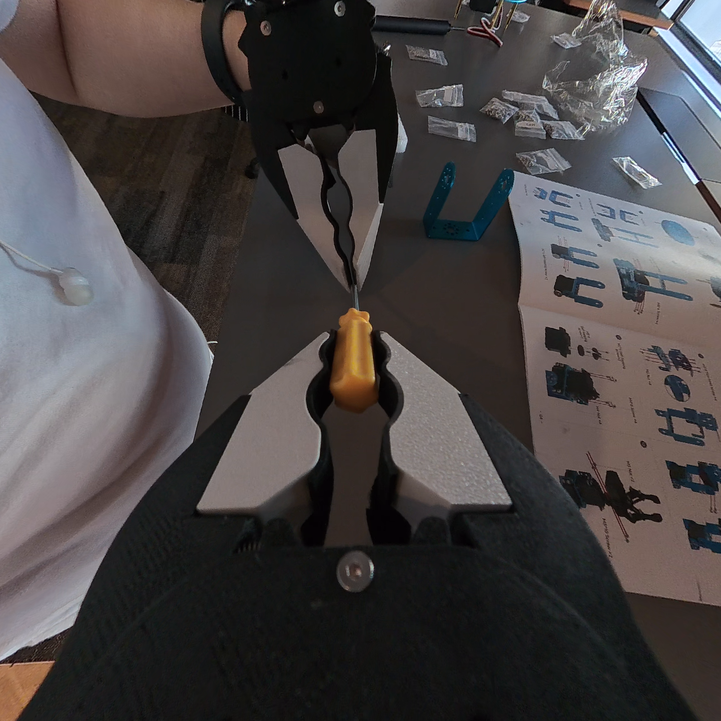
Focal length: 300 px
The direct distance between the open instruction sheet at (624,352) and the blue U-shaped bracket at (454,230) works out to nineteen centimetres.
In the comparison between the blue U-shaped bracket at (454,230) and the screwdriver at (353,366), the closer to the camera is the screwdriver.
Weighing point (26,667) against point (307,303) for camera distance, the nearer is point (307,303).
